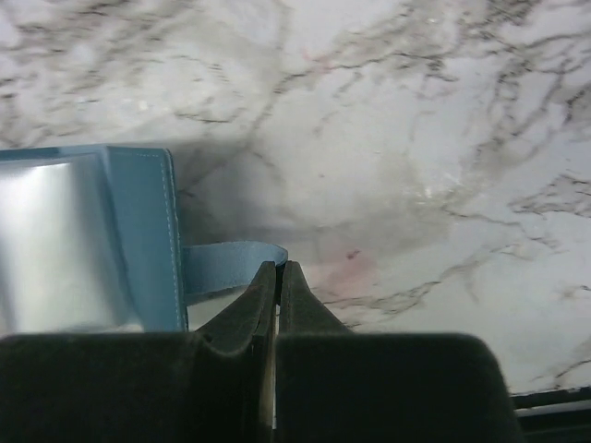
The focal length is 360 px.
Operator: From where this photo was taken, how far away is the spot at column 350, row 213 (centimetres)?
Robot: 18.3cm
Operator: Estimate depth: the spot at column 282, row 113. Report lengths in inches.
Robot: 6.8in
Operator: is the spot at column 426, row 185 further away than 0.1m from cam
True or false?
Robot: true
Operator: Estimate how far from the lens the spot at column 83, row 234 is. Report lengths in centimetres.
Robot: 17.7cm
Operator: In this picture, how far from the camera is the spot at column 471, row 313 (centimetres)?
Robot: 19.4cm
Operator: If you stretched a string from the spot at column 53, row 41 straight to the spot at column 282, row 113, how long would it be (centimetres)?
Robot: 11.4cm
